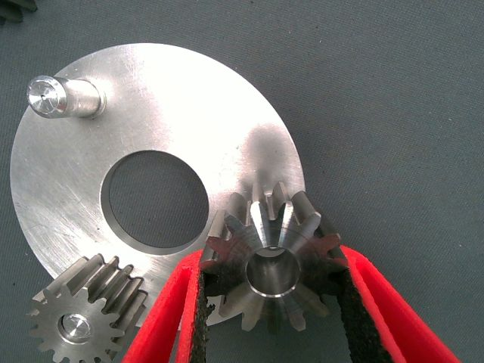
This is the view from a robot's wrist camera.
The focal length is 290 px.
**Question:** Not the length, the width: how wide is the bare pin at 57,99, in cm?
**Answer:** approximately 1.5 centimetres

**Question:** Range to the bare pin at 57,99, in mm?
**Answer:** approximately 103 millimetres

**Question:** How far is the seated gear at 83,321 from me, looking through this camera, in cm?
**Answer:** approximately 12.3 centimetres

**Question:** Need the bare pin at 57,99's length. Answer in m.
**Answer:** approximately 0.029 metres

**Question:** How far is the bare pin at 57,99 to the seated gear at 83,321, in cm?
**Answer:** approximately 9.1 centimetres

